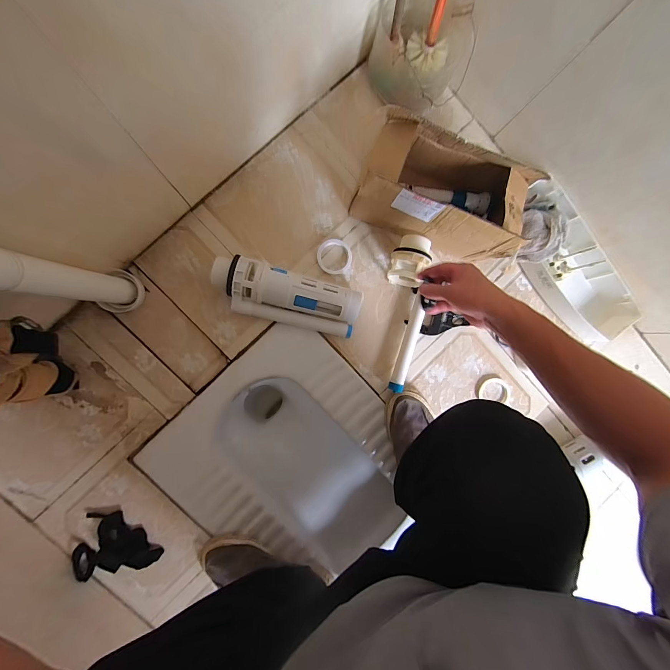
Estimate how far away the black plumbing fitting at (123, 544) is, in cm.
58.8
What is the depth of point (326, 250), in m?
0.64
